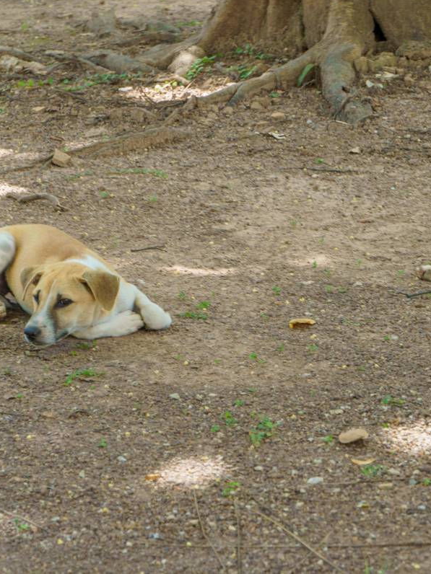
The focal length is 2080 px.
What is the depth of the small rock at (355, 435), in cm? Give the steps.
Endpoints: (338, 440), (367, 432)
Actual size ≈ 12.8 cm
Apparent size = sqrt((367 - 338)^2 + (440 - 432)^2) = 30 px
Depth = focal length * actual size / apparent size = 2080 * 12.8 / 30 = 887.5 cm
